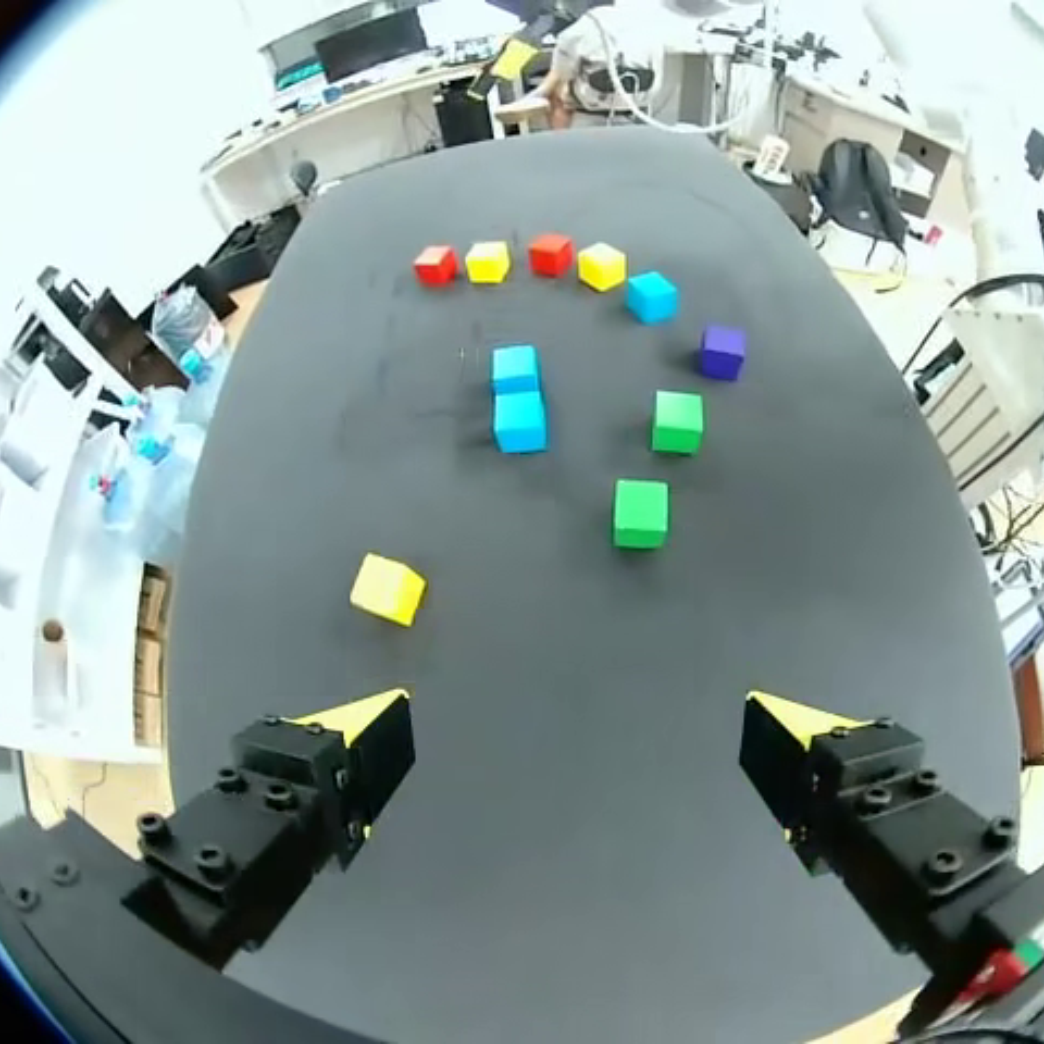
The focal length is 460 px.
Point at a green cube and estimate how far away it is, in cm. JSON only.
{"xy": [638, 501], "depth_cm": 26.3}
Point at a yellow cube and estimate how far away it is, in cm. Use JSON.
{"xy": [388, 588], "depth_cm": 25.0}
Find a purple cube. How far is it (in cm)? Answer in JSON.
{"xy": [725, 342], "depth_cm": 30.8}
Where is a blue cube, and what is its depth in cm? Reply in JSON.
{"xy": [653, 299], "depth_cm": 33.3}
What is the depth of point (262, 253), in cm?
160.3
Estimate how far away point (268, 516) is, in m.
0.309
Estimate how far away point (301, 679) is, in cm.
26.0
